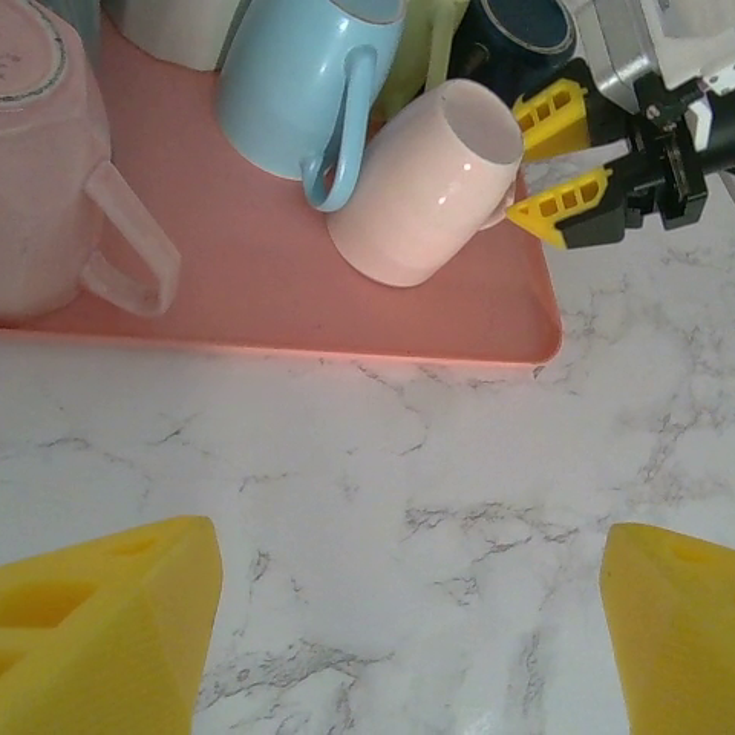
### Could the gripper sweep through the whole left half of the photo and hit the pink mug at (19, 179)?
yes

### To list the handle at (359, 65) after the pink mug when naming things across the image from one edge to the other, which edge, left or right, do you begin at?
left

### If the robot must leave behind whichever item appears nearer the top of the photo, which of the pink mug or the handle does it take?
the pink mug

